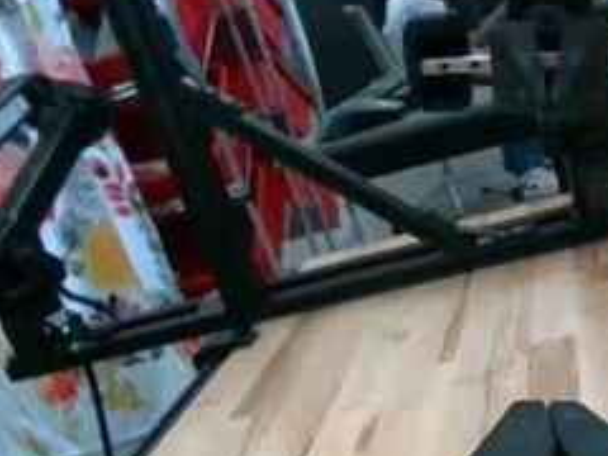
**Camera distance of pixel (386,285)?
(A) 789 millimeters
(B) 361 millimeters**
A

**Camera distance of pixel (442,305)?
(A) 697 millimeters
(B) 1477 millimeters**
A

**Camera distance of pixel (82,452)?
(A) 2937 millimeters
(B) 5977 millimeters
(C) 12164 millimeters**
A

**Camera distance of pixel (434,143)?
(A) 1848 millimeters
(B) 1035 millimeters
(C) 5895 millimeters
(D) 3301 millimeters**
B

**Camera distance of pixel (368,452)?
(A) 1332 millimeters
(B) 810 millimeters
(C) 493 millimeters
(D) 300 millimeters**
C

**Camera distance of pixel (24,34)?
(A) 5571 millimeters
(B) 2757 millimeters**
B

